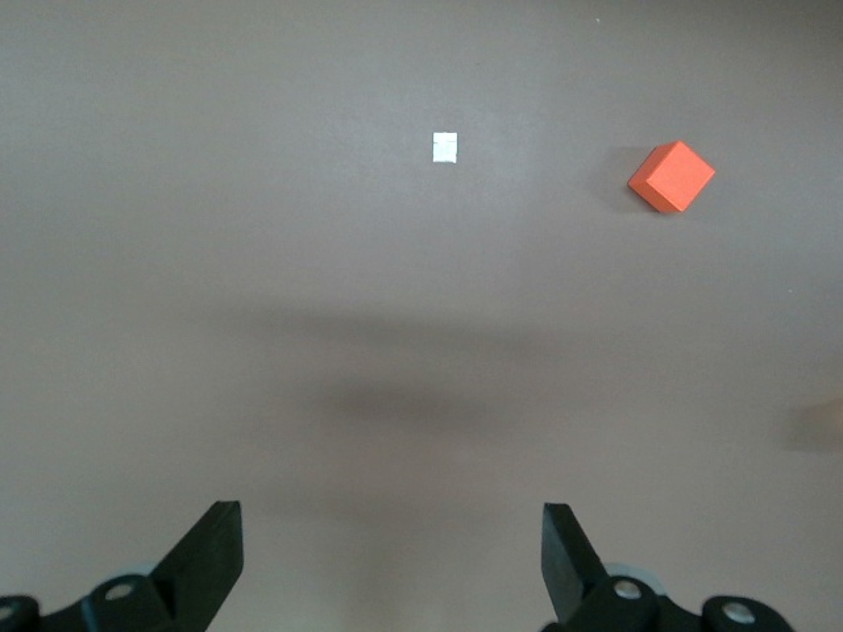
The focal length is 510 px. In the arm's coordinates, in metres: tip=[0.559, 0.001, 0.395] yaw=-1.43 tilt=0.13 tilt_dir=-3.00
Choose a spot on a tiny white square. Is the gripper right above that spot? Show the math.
Tiny white square: pixel (443, 138)
Spot straight below the gripper: (415, 297)
Error right in the picture ≈ 0.032 m
Error up in the picture ≈ 0.164 m
Picture right, in the arm's axes = (cos(yaw), sin(yaw)) = (cos(-1.43), sin(-1.43)) = (0.140, -0.990)
Picture up, in the arm's axes = (-sin(yaw), cos(yaw)) = (0.990, 0.140)
Move = error right × picture right + error up × picture up = 0.032 × (0.140, -0.990) + 0.164 × (0.990, 0.140) = (0.167, -0.009) m
Target = tip + move = (0.559, 0.001) + (0.167, -0.009) = (0.726, -0.008) m
Distance to move = √(0.167² + (-0.009)²) = 0.167 m
Lined up (within 0.02 m)? 0.167 ≥ 0.02, so no
